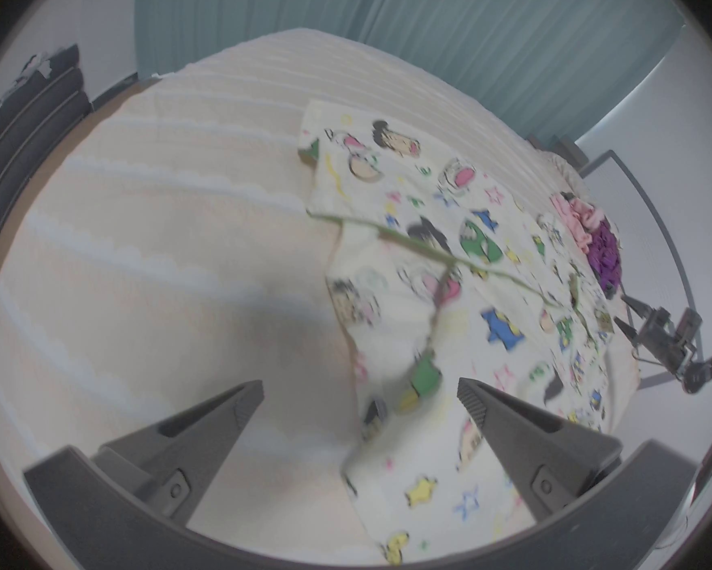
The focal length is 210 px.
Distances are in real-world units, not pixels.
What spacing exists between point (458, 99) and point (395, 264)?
85.9 cm

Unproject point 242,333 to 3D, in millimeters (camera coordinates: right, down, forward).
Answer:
(-61, 26, 105)

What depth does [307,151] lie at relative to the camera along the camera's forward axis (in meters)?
0.158

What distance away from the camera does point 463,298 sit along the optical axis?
15.5 cm

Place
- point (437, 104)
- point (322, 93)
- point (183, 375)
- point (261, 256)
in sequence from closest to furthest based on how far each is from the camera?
point (183, 375), point (261, 256), point (322, 93), point (437, 104)

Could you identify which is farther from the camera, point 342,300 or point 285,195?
point 285,195

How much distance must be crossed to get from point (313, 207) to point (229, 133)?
0.128 meters

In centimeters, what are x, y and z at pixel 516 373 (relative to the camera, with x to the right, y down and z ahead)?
(13.4, 7.5, 14.1)

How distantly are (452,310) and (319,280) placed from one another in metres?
0.098

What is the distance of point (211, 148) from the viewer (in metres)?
0.143

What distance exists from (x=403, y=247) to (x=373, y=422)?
0.120m

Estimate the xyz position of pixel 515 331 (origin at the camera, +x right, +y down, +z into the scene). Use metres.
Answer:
(0.145, 0.043, 0.160)

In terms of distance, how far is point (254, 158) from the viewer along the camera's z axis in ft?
0.499

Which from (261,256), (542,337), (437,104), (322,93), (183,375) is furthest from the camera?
(437,104)

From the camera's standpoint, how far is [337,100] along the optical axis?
0.240 meters

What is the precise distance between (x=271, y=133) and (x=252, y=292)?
0.166m

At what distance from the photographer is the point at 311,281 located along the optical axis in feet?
0.425

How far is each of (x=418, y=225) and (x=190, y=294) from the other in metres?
0.165

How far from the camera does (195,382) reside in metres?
0.086

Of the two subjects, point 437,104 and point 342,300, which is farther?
point 437,104

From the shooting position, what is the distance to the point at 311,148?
0.149m

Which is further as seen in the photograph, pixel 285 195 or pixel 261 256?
pixel 285 195

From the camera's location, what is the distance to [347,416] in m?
0.105
